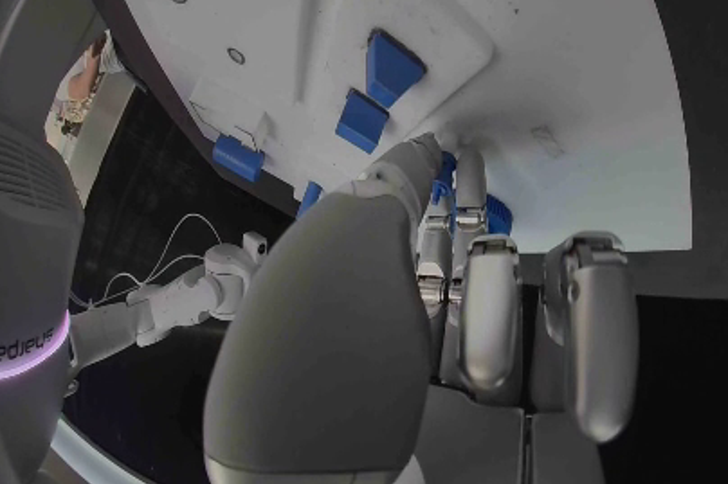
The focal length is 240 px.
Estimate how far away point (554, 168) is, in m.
0.107
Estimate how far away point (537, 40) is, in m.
0.062
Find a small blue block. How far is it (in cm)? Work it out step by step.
Location: (390, 69)
Endpoints: (367, 51), (407, 90)
Size in pixels = √((407 - 367)² + (90 - 51)²) = 56 px
Physical size ≈ 1.9 cm
Depth = focal length · physical size / size in pixels = 240 · 1.9 / 56 = 8.1 cm
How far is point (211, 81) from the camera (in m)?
0.152
